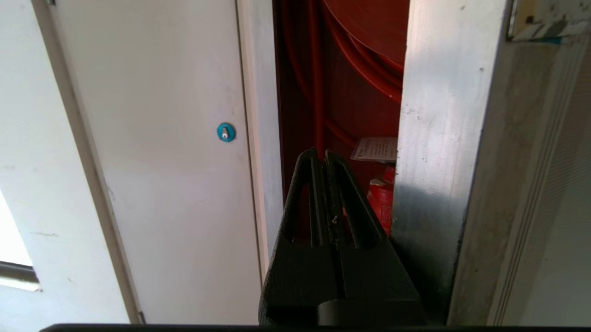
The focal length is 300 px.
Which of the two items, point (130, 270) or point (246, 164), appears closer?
point (246, 164)

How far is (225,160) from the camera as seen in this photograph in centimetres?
81.5

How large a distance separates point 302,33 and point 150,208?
0.72m

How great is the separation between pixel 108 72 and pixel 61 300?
984 mm

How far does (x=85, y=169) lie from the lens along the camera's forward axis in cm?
91.6

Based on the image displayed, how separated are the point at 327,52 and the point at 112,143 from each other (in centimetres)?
69.9

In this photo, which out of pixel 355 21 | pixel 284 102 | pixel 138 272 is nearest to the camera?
pixel 355 21

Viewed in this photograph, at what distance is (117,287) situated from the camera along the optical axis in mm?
1074

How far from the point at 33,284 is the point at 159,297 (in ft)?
2.01

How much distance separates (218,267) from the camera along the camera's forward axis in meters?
0.96

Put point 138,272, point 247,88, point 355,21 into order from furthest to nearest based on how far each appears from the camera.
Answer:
1. point 138,272
2. point 247,88
3. point 355,21

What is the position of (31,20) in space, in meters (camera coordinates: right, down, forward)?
(-0.699, -0.383, 0.778)

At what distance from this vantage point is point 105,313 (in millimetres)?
1149

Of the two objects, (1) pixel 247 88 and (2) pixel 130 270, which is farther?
(2) pixel 130 270

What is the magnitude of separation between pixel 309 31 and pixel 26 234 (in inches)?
50.14

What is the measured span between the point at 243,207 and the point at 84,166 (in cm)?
51.9

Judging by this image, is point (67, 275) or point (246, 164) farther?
point (67, 275)

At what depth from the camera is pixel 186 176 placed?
2.834ft

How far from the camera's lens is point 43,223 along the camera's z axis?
105.5 centimetres

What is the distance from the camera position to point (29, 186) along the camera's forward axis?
1004 millimetres

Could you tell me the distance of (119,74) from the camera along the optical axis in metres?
0.81

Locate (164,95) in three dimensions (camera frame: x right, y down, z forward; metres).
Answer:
(-0.358, -0.188, 0.794)

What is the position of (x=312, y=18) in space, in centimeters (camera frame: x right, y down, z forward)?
(2.5, -26.0, 52.8)
